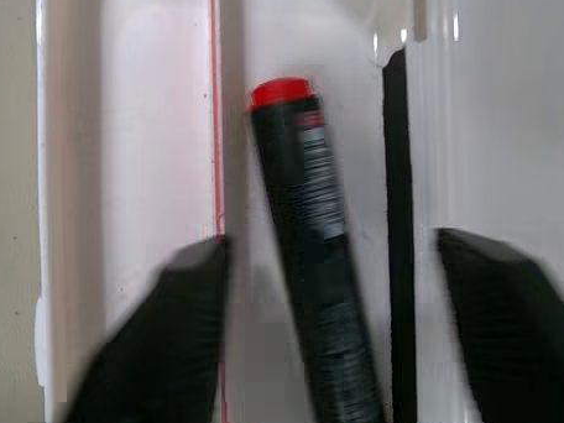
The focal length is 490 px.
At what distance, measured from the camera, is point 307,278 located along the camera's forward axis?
126 millimetres

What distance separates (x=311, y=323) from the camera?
0.127 meters

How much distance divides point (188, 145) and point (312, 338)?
6.2 centimetres

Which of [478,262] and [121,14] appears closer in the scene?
[478,262]

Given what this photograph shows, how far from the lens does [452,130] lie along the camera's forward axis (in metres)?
0.135

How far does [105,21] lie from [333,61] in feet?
0.209

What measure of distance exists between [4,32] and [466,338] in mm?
122

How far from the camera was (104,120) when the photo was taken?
0.128 meters

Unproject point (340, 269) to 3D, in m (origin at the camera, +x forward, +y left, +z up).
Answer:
(0.127, -0.015, -0.015)

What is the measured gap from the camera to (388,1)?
0.468 feet

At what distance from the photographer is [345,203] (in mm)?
146

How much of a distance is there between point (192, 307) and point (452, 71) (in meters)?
0.100

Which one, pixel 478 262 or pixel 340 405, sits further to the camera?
pixel 340 405

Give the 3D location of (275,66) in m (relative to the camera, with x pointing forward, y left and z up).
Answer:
(0.140, 0.002, 0.042)

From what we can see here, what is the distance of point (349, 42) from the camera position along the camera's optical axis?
145mm

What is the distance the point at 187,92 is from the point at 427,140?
2.71 inches

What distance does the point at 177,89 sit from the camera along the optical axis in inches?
5.32

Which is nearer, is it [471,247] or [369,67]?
[471,247]

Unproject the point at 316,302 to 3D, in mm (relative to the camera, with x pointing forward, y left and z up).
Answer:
(126, -9, -23)

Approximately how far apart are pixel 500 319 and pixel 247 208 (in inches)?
3.00

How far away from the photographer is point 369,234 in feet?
0.483
